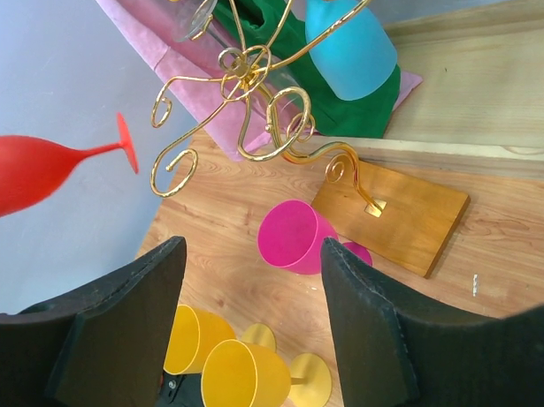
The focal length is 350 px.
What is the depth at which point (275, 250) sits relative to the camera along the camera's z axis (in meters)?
0.424

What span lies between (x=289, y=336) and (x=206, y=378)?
17.1 cm

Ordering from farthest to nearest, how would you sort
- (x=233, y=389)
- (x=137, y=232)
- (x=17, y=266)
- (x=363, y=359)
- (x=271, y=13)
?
(x=137, y=232)
(x=17, y=266)
(x=233, y=389)
(x=271, y=13)
(x=363, y=359)

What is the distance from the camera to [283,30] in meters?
0.399

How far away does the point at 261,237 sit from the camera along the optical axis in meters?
0.425

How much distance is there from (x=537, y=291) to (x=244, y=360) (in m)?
0.343

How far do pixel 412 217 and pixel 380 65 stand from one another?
0.209 m

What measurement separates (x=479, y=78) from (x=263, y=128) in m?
0.324

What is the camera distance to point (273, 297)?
1.892ft

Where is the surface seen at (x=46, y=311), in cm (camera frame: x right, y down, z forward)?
(-4.7, 2.3, 7.1)

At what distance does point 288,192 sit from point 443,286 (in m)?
0.306

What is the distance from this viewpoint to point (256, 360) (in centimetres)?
36.2

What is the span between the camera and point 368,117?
0.557m

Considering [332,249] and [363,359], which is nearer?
[363,359]

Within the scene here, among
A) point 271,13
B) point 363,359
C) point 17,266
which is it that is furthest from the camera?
point 17,266

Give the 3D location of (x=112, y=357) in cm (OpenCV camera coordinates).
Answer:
(-3.7, 3.6, 8.0)

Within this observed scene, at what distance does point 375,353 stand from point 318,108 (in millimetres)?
491

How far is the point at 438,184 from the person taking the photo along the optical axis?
463 mm

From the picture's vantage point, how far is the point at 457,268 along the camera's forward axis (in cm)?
42.9

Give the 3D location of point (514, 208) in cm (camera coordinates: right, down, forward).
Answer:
(29.3, 0.6, 41.6)

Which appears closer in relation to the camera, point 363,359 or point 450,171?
point 363,359

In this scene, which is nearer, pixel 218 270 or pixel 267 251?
pixel 267 251

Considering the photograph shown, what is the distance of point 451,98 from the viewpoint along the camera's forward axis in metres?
0.511
